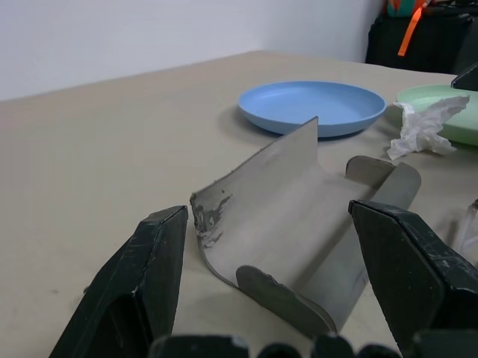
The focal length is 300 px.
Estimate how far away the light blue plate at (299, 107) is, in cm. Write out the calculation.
Actual size ≈ 17.5 cm
Opposite edges: (239, 103), (382, 113)
Size in pixels = √((382 - 239)² + (113 - 103)²) = 143 px
Depth = focal length · actual size / size in pixels = 300 · 17.5 / 143 = 36.7 cm
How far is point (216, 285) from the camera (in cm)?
17.1
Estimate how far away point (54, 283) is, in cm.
17.7
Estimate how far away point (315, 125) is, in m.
0.248
